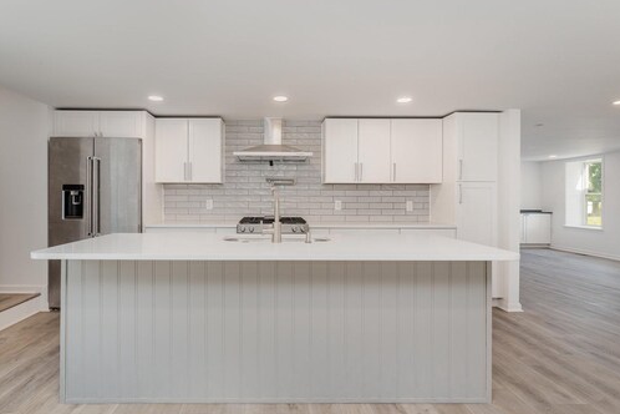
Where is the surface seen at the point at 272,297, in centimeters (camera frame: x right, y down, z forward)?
(-24, 56, 233)

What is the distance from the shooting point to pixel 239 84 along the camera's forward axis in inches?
132

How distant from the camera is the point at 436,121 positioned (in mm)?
4730

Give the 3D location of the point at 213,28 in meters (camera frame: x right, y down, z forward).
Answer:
(-0.59, -1.08, 2.27)

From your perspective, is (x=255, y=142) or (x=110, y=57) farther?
(x=255, y=142)

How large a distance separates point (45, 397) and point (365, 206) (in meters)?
3.84

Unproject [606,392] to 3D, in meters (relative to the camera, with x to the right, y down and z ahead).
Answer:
(1.90, 1.19, 2.62)

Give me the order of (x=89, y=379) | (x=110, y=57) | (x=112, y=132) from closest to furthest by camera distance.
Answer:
(x=89, y=379), (x=110, y=57), (x=112, y=132)

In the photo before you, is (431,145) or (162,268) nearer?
(162,268)

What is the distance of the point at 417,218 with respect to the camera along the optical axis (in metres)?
5.06

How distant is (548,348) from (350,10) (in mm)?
3089

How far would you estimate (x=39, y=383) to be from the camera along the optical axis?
2399 millimetres

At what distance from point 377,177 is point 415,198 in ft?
2.35

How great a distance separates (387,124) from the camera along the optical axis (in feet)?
15.3

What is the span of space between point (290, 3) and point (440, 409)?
8.04 feet

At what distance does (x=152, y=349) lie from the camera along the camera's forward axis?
2249mm

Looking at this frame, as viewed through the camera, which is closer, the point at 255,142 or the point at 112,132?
the point at 112,132

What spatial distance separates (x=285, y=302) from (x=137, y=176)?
2555 millimetres

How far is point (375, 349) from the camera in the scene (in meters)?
2.38

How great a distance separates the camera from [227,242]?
2487 millimetres

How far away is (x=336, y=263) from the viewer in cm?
235

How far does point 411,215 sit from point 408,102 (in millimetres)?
1576

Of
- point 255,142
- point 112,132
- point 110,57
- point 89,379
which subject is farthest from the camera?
point 255,142
